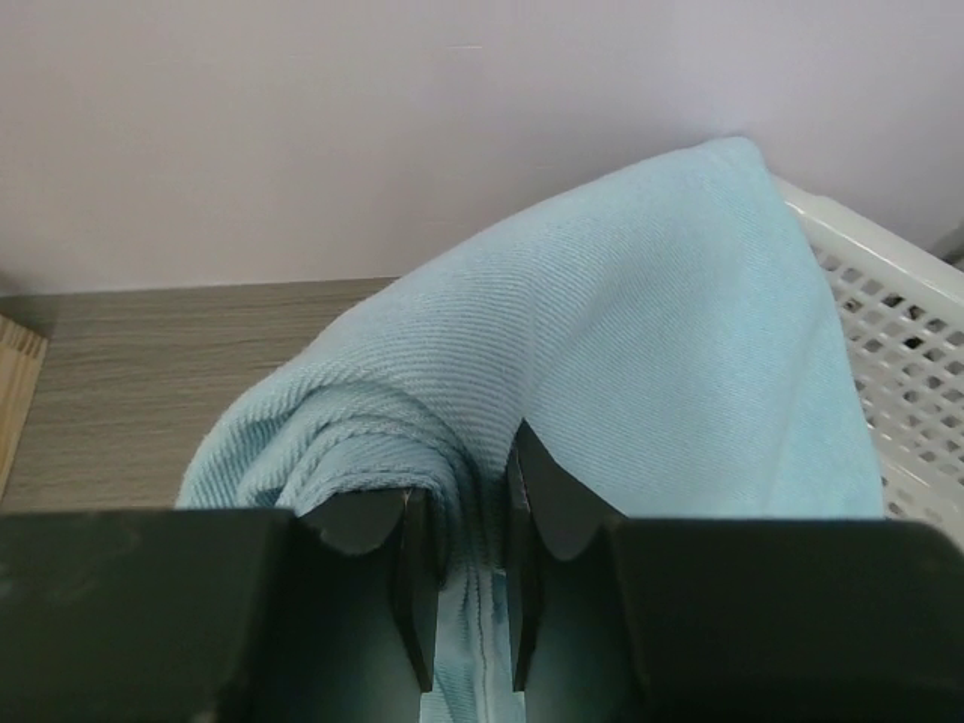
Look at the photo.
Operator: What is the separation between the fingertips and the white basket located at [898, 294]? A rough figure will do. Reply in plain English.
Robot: The distance from the fingertips to the white basket located at [898, 294] is 0.26 metres.
